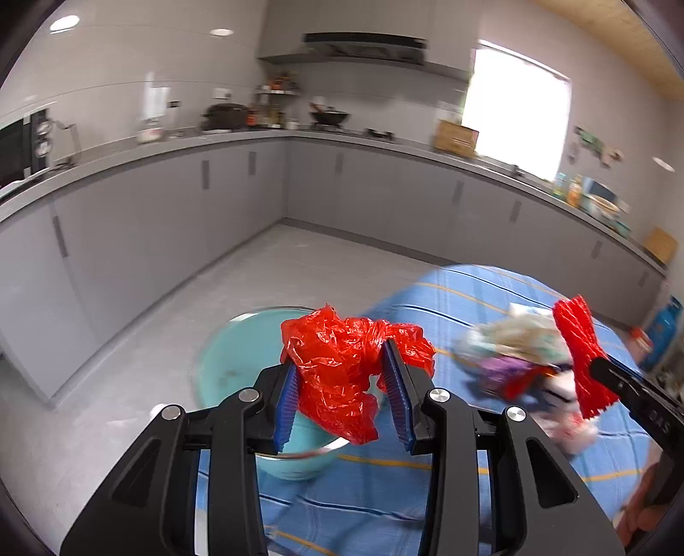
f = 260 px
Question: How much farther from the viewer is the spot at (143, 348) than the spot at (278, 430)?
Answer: 821 mm.

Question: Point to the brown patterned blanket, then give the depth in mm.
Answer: I can't spot any brown patterned blanket.

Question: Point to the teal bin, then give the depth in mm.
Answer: (227, 364), 337 mm

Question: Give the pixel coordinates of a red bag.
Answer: (342, 372)

